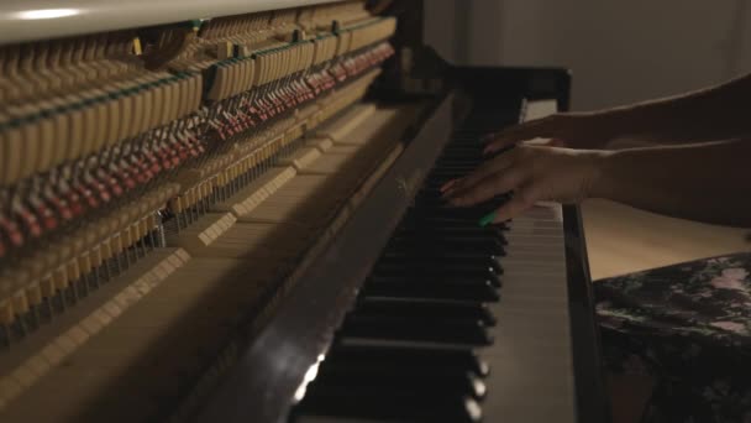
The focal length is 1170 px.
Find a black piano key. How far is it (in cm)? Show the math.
Position in the image: (399, 381)
Edge pixels: (315, 377), (484, 385)
Size in pixels = sqrt((484 - 315)^2 + (385 - 377)^2) = 169 px
True size: about 9.3 cm
Depth = focal length * true size / size in pixels = 1170 * 9.3 / 169 = 64.4 cm
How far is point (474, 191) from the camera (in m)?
0.874
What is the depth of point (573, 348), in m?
0.691
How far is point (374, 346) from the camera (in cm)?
67.2
